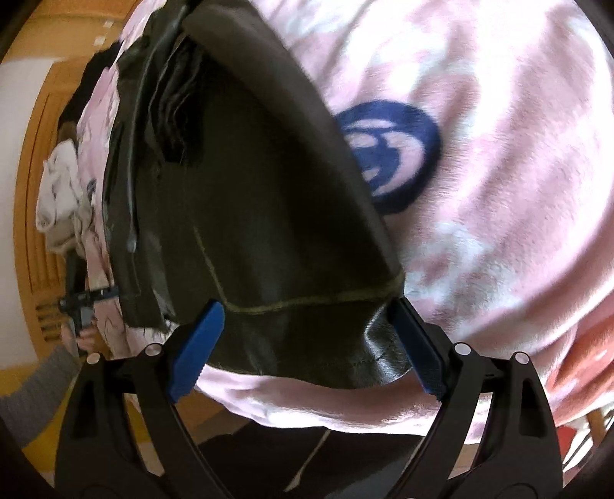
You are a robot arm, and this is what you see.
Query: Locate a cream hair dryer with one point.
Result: I can't answer that: there isn't a cream hair dryer in the photo.
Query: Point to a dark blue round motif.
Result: [388, 157]
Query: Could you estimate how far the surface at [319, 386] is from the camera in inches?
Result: 6.0 in or so.
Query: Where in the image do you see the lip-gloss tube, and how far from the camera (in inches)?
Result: I can't find the lip-gloss tube in this picture.
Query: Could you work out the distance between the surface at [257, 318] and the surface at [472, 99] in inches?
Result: Best guess: 7.5 in.
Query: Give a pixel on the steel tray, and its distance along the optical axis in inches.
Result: I can't spot any steel tray.
